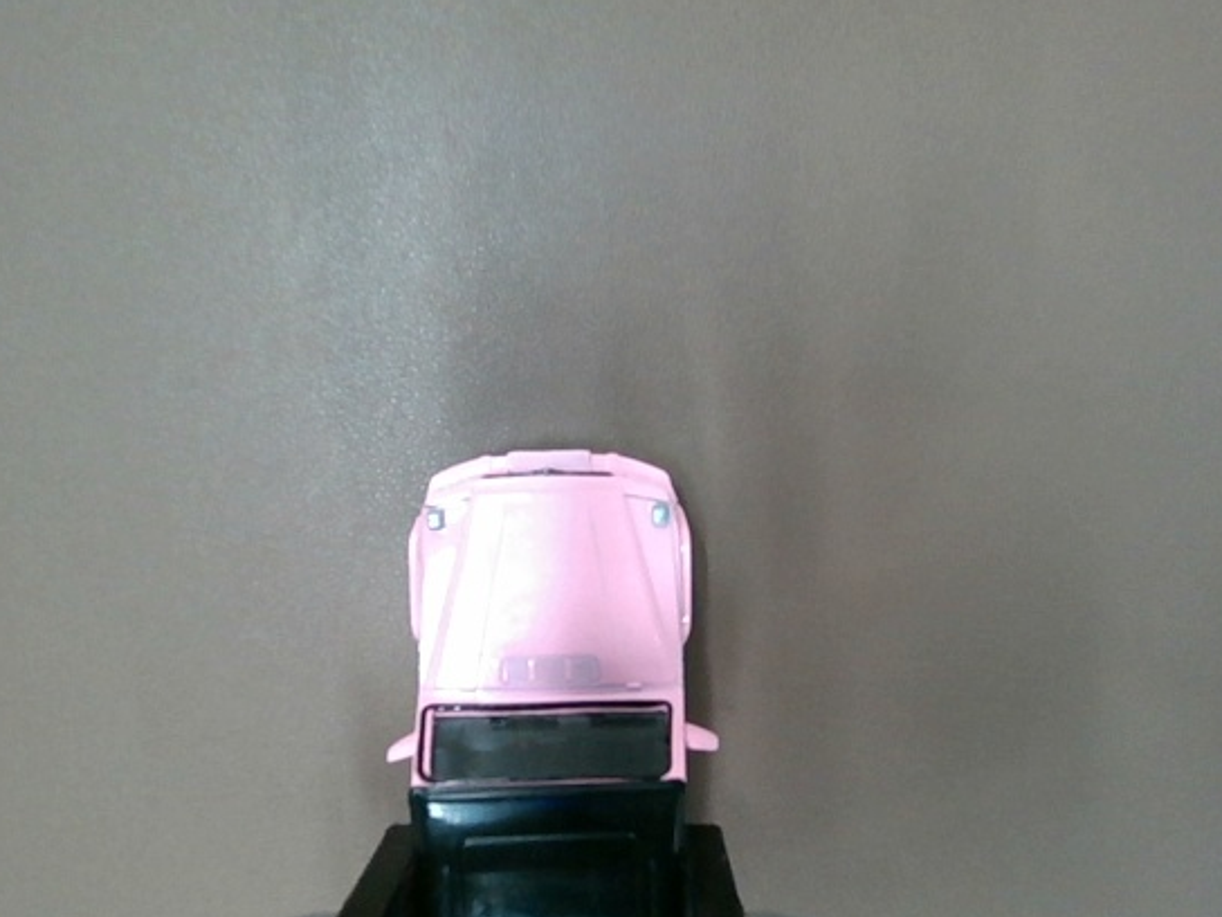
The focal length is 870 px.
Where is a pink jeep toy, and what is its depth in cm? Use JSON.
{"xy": [546, 554], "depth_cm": 14.6}
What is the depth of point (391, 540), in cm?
17.4
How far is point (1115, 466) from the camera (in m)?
0.17
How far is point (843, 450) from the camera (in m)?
0.17
